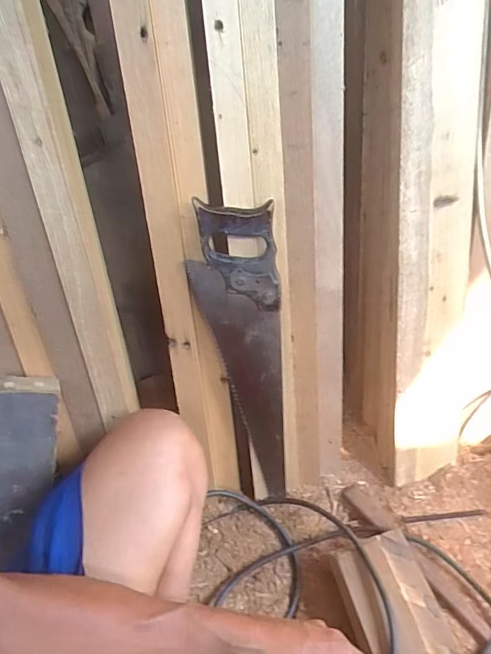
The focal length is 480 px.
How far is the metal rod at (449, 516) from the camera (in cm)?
75.8
